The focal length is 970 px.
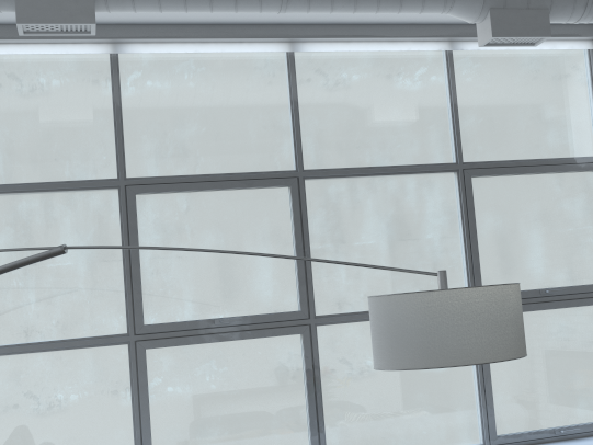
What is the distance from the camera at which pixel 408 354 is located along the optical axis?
2.54 metres

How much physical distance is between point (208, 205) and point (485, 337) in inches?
742

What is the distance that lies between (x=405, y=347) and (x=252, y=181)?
8.65 ft

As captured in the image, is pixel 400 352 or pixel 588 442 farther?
pixel 588 442

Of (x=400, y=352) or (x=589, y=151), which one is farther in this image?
(x=589, y=151)

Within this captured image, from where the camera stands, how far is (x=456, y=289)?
2507 millimetres

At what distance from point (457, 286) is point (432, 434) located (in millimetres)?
3730

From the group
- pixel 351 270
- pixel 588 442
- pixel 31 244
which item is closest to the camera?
pixel 588 442

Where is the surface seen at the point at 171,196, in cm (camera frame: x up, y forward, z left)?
(54, 2064, 259)

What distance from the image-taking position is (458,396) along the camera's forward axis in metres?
23.3

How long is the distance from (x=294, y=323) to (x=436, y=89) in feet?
67.6

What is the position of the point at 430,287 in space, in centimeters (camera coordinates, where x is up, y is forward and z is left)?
(-158, 2341, -324)

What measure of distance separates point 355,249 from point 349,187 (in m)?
1.46

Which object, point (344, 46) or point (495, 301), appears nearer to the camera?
point (495, 301)

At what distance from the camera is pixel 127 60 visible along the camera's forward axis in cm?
2053

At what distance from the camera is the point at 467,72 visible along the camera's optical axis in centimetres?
2486

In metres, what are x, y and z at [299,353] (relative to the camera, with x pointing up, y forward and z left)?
(-2.83, 21.16, -0.08)

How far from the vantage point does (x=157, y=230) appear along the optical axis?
19499 mm

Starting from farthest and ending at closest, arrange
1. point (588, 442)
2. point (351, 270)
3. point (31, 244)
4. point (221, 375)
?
point (351, 270)
point (221, 375)
point (31, 244)
point (588, 442)

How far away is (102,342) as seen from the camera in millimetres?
4849

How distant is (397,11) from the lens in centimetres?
434

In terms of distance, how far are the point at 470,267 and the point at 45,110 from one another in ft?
50.5

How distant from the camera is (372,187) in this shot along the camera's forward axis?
22822 mm
